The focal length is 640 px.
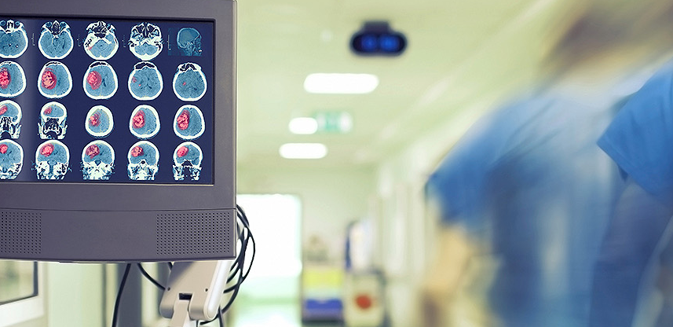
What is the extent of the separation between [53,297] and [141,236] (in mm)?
813

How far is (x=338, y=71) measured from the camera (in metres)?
5.86

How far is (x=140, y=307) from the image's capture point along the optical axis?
2436mm

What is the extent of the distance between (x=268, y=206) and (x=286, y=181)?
0.58m

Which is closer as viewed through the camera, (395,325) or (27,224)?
(27,224)

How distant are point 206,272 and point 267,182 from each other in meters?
11.2

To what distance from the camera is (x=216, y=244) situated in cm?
85

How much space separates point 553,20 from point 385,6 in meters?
1.13

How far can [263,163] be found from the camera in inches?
459

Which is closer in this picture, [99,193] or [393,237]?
[99,193]

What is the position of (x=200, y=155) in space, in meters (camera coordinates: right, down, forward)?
(-0.19, -0.01, 0.87)

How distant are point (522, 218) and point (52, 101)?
4516 millimetres

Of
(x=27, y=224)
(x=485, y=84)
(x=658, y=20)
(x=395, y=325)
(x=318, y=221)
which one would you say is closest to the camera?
(x=27, y=224)

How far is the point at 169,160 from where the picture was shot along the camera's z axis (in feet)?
2.83

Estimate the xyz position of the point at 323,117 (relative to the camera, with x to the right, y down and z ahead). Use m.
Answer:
(-0.16, -0.54, 7.61)

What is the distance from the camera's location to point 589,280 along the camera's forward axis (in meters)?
3.36

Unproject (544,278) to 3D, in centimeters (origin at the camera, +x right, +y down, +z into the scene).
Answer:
(145, 81, 445)

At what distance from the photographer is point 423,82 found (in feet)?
20.5

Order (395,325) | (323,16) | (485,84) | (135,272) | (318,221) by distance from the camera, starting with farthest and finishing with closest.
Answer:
(318,221)
(395,325)
(485,84)
(323,16)
(135,272)

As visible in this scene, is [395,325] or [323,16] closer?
[323,16]

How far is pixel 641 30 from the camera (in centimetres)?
315

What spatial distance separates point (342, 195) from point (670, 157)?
33.4 ft

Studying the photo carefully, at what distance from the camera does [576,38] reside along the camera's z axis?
4.36 metres
